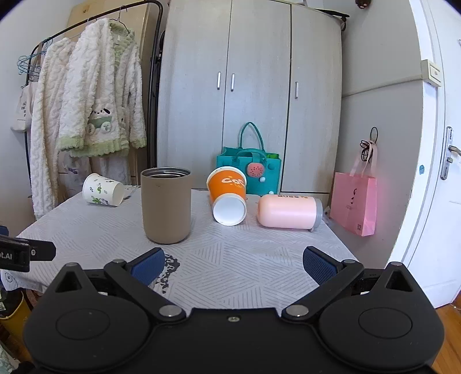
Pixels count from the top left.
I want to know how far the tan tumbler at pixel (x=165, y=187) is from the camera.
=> 27.3 cm.
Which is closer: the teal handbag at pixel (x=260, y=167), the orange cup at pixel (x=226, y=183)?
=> The orange cup.
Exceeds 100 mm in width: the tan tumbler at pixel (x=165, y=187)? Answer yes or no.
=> No.
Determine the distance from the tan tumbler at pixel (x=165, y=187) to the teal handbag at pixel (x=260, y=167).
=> 71.7 cm.
